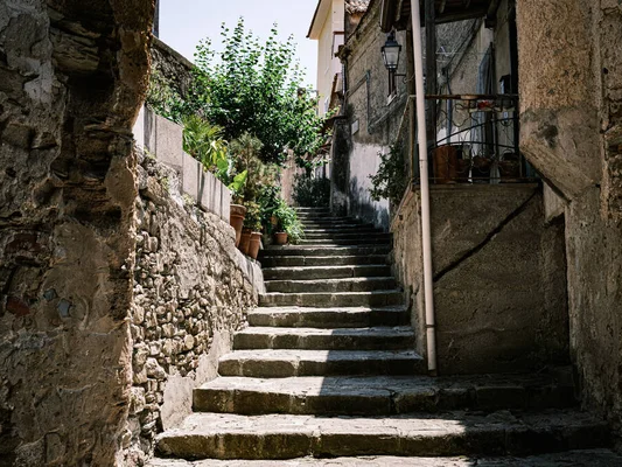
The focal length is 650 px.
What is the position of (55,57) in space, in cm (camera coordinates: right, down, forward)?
(-88, -61, 226)

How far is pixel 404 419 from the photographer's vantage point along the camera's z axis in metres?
5.03

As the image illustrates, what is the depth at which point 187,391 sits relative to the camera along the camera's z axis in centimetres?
524

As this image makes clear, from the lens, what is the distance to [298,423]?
4.98 metres

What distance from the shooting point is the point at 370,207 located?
42.2ft

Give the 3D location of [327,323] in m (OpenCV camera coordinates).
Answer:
(0.18, 1.02, 7.28)

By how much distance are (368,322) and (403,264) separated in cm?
86

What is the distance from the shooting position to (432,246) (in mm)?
6005

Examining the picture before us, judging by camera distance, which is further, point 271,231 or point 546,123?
point 271,231

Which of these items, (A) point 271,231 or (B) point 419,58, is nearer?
(B) point 419,58

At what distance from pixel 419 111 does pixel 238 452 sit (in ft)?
11.3

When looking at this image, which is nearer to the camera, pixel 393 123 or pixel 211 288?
pixel 211 288

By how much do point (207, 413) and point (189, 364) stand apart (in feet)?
1.49

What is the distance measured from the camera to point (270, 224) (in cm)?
979

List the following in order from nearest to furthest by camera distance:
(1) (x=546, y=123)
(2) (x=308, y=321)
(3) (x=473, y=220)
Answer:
1. (1) (x=546, y=123)
2. (3) (x=473, y=220)
3. (2) (x=308, y=321)

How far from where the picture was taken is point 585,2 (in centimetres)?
441

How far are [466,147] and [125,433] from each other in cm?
469

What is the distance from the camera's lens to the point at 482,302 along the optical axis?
5933 mm

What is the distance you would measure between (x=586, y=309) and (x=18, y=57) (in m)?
4.24

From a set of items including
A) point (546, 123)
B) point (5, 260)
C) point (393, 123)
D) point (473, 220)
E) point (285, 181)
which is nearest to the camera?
point (5, 260)

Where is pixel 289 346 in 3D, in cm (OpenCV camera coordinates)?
(-22, 118, 681)

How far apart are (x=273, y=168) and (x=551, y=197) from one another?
482 centimetres

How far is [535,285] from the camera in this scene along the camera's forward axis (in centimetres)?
592
